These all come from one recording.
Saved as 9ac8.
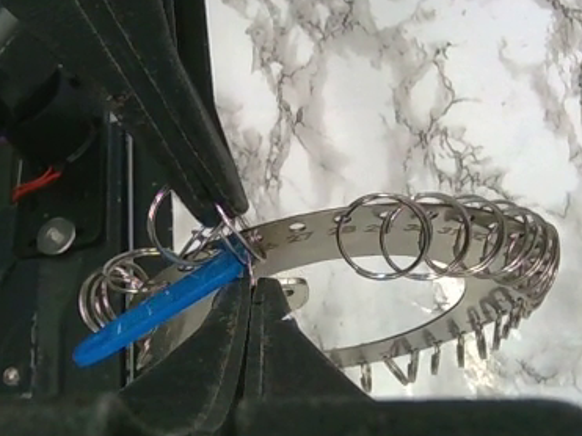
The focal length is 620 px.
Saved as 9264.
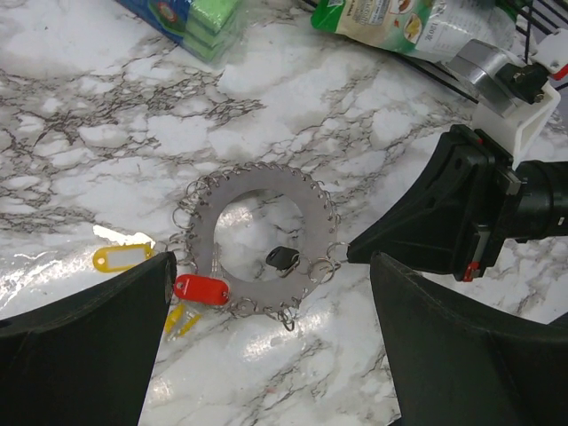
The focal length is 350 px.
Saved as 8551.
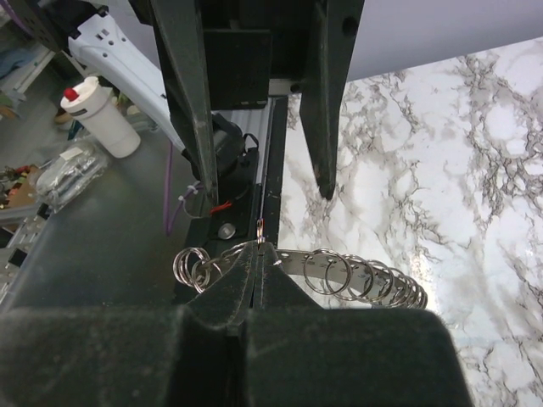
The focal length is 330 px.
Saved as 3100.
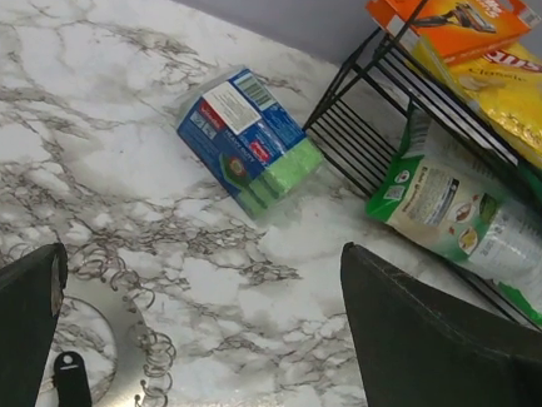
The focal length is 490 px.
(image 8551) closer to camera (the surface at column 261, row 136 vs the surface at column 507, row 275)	surface at column 507, row 275
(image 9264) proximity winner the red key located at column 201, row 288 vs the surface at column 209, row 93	red key located at column 201, row 288
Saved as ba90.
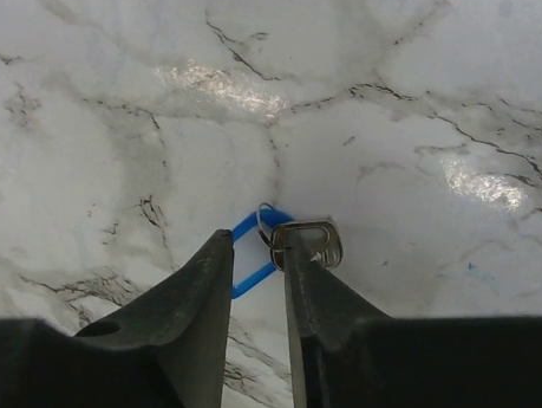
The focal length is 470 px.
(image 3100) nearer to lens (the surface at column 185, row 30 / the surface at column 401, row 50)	surface at column 401, row 50
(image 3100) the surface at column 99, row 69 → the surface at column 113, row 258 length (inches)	7.9
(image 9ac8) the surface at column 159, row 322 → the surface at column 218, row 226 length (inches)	1.1
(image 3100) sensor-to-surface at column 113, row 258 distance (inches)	15.6
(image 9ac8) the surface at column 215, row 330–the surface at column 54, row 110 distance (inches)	14.5
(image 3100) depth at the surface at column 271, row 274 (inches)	18.7
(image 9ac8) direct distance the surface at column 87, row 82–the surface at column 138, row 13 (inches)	0.7
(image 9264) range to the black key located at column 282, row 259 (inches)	12.6
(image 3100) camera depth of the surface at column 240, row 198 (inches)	19.0
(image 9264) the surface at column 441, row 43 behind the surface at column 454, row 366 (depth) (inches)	12.7
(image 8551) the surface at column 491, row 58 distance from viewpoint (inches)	23.3
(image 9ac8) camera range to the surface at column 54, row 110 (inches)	16.9
